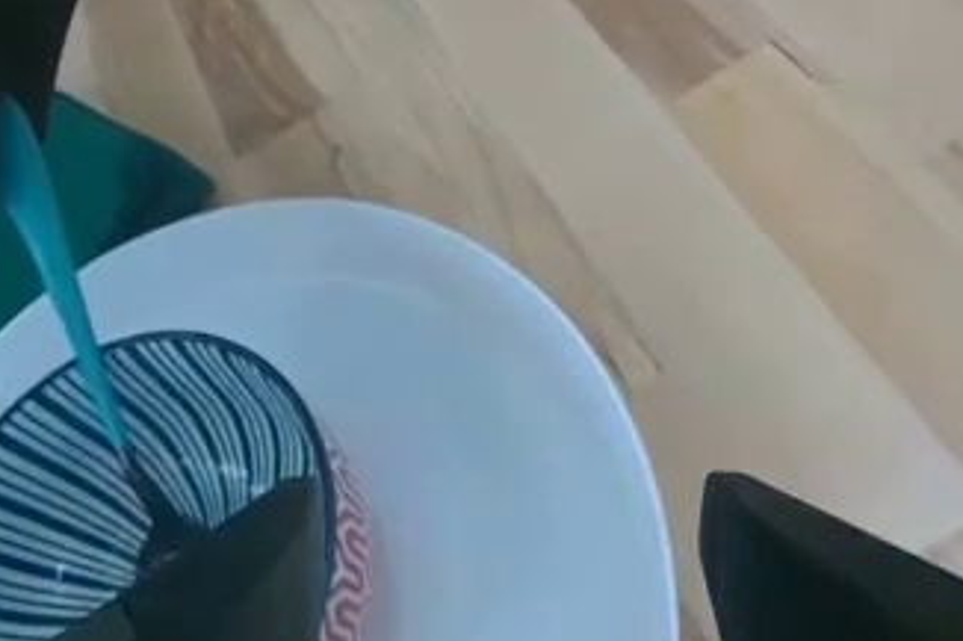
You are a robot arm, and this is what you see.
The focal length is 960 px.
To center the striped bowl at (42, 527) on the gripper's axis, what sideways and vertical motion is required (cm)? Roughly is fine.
Left 11 cm and down 8 cm.
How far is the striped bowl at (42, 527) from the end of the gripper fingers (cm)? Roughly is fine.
19 cm.
